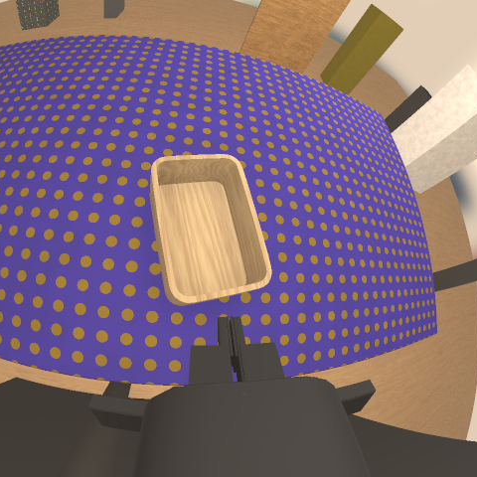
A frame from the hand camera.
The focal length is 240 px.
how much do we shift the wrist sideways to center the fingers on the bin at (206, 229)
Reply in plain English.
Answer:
Maybe 0.009 metres left.
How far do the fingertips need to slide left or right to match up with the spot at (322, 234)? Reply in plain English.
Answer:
Approximately 0.193 metres right.
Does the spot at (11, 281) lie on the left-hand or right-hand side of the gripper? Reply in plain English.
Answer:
left
